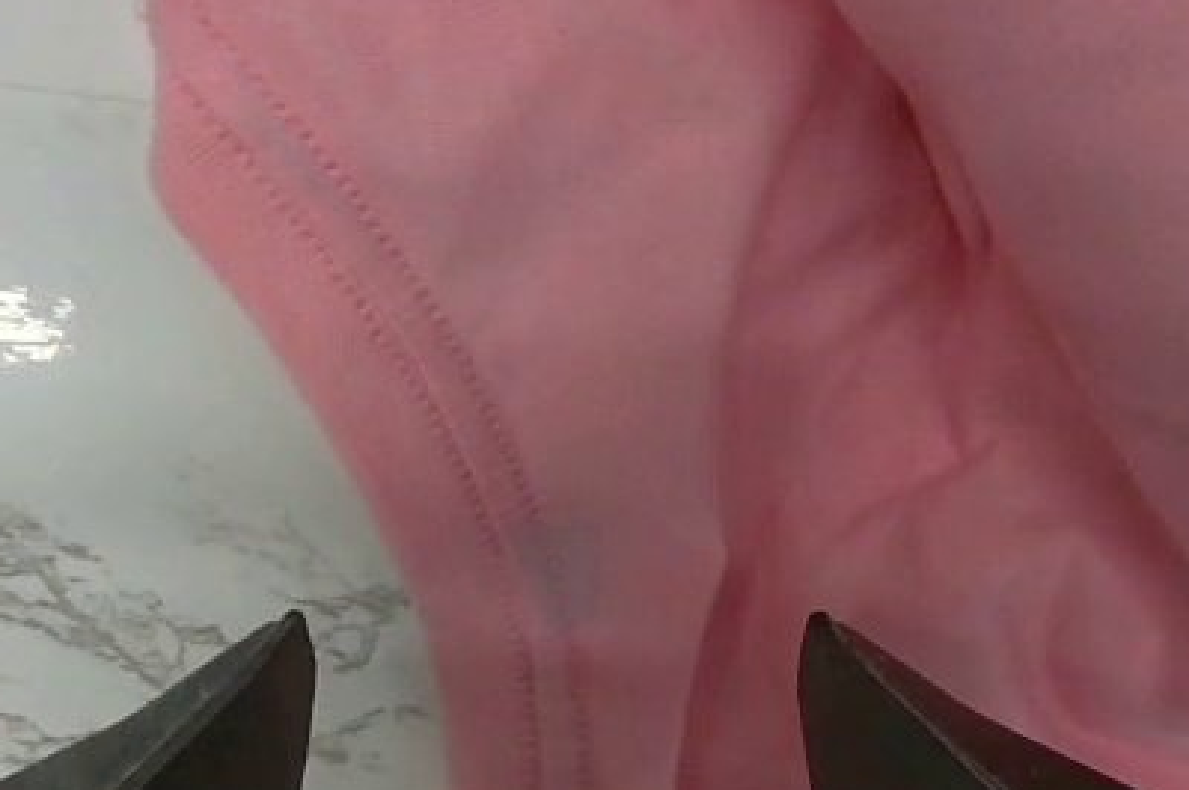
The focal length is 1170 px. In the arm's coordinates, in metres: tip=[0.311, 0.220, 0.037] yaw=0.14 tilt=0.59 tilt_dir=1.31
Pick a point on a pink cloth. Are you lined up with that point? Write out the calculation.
Pink cloth: at (943, 215)
Where the gripper would land: (517, 604)
Offset right in the image ≈ 0.060 m
Offset up in the image ≈ 0.053 m
Image right, in the arm's axes = (cos(yaw), sin(yaw)) = (cos(0.14), sin(0.14)) = (0.990, 0.140)
Image up, in the arm's axes = (-sin(yaw), cos(yaw)) = (-0.140, 0.990)
Move = offset right * image right + offset up * image up = 0.060 * (0.990, 0.140) + 0.053 * (-0.140, 0.990) = (0.052, 0.061) m
Target = tip + move = (0.311, 0.220) + (0.052, 0.061) = (0.363, 0.281) m
Length of the move = sqrt(0.052^2 + 0.061^2) = 0.080 m
Lined up (within 0.02 m)? 0.080 >= 0.02, so no
